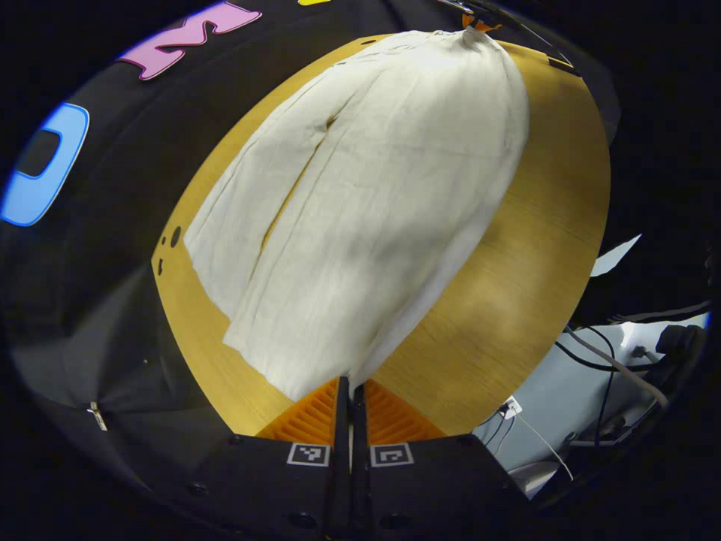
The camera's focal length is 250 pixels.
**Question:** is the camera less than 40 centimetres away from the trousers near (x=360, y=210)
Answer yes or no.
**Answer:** Yes.

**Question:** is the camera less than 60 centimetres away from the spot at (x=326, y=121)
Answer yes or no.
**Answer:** Yes.

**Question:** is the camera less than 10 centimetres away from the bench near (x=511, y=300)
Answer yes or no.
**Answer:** No.

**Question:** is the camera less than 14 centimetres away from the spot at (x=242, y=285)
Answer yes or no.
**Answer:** No.

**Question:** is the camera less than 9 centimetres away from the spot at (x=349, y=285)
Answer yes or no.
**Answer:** No.

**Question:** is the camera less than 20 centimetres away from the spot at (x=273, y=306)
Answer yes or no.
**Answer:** No.

